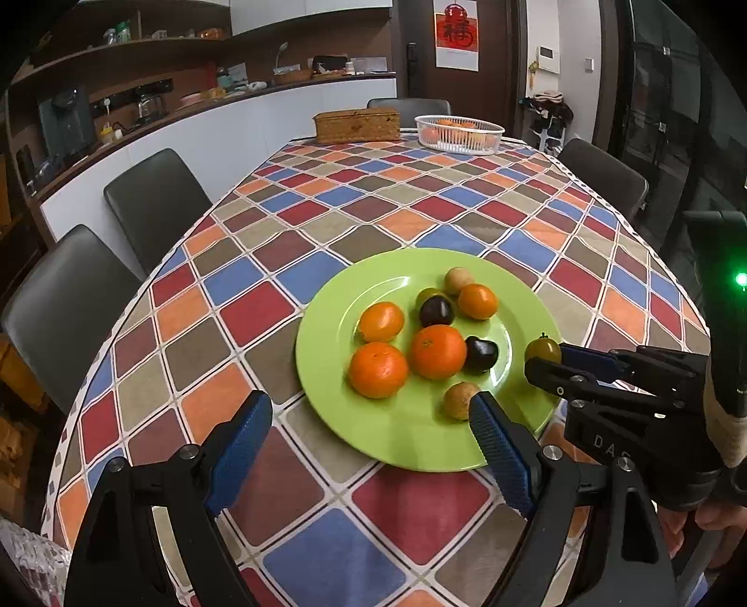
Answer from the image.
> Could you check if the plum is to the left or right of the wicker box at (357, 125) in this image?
right
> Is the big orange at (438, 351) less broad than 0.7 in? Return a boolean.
false
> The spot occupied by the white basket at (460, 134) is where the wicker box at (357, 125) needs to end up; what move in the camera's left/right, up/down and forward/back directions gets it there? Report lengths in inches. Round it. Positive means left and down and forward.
[-11, 3, -3]
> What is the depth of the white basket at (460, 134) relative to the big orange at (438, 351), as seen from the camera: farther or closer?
farther
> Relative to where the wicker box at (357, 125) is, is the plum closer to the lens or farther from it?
closer
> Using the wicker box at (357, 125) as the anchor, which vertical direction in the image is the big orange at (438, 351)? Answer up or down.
down
